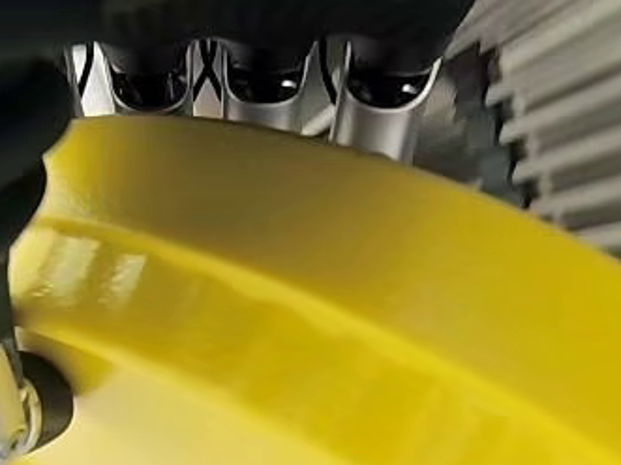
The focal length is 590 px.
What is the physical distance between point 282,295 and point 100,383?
0.167 feet

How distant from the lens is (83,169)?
0.092 m

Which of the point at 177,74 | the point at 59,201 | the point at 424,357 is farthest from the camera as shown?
the point at 177,74

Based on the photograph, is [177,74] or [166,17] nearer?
[166,17]

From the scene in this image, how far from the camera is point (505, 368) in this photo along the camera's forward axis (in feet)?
0.224

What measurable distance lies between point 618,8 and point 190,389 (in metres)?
0.148

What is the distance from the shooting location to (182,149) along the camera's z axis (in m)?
0.089

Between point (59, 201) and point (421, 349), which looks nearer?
point (421, 349)

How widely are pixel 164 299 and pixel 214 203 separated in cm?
1.5

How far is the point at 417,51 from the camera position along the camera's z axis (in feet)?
0.348

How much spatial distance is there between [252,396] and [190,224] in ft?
0.083

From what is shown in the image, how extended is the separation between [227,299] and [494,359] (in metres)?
0.032

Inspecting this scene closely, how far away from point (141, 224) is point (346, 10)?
4.1 cm

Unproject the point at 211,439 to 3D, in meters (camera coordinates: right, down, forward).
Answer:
(-0.017, 0.037, 0.100)

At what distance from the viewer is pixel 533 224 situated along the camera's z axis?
8.1 cm

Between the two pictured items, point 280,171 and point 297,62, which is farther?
point 297,62

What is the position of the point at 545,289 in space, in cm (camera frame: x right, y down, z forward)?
(2.7, 0.7, 7.5)

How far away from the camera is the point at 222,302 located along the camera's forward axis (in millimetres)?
76

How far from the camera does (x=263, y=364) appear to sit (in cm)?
7.3

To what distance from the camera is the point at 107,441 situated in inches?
4.89

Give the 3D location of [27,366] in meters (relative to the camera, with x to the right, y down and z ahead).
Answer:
(-0.053, 0.025, 0.103)

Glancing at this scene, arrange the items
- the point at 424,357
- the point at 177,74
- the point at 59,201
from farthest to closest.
the point at 177,74 → the point at 59,201 → the point at 424,357

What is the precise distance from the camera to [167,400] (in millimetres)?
97
